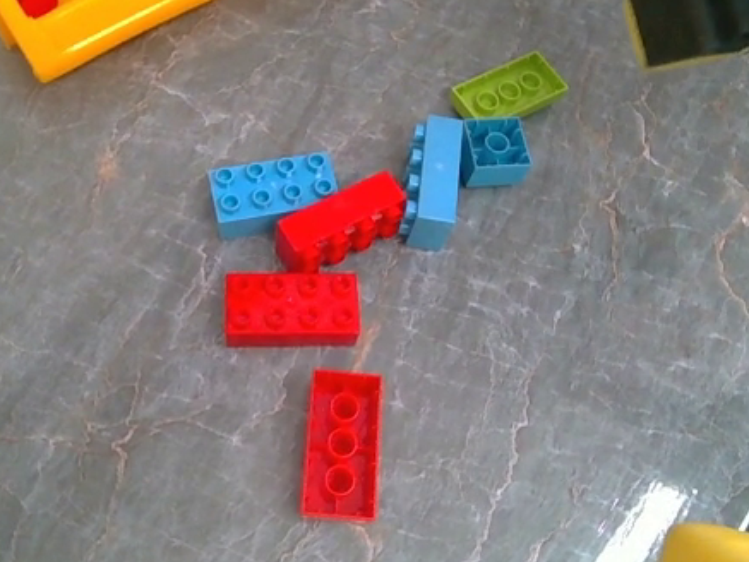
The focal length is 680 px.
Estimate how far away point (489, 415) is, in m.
0.327
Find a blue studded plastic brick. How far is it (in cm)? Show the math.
Pixel: (254, 194)
Opposite edges: (214, 205), (336, 185)
Apparent span = √((336 − 214)² + (205 − 185)²) = 124 px
Real span ≈ 6.3 cm
Distance from the camera = focal length × real span ÷ apparent span = 680 × 6.3 ÷ 124 = 34.5 cm
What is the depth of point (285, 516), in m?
0.302
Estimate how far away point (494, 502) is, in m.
0.312
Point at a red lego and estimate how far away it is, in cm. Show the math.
Pixel: (345, 400)
Opposite edges: (339, 517), (346, 372)
Apparent span = √((346 − 339)² + (517 − 372)²) = 145 px
Real span ≈ 6.5 cm
Distance from the camera = focal length × real span ÷ apparent span = 680 × 6.5 ÷ 145 = 30.5 cm
